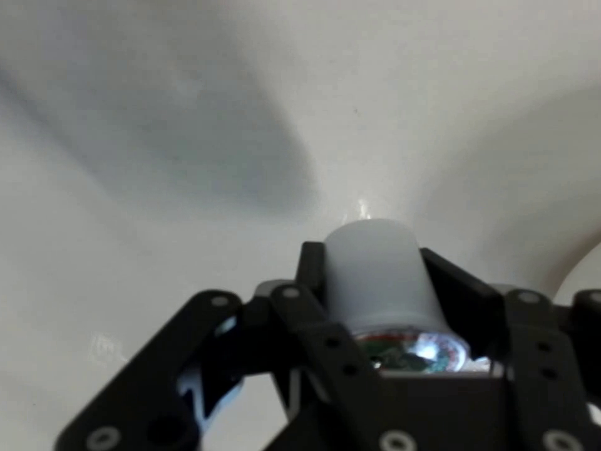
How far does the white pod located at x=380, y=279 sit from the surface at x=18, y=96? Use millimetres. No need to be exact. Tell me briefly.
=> roughly 128 millimetres
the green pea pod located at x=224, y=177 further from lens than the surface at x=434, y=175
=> I can't see the green pea pod here.
